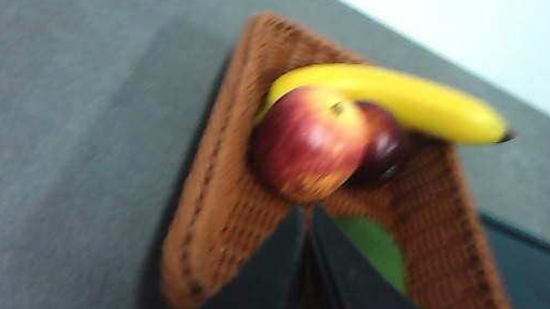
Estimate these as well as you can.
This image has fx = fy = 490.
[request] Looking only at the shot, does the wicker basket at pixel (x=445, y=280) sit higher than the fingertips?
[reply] No.
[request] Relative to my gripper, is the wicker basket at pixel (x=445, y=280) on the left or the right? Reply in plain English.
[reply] Relative to my fingers, the wicker basket at pixel (x=445, y=280) is on my right.
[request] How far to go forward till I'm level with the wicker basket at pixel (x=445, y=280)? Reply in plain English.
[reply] Ignoring sideways offset, the wicker basket at pixel (x=445, y=280) is ahead of the fingertips along the gripper's pointing direction by 14.8 cm.
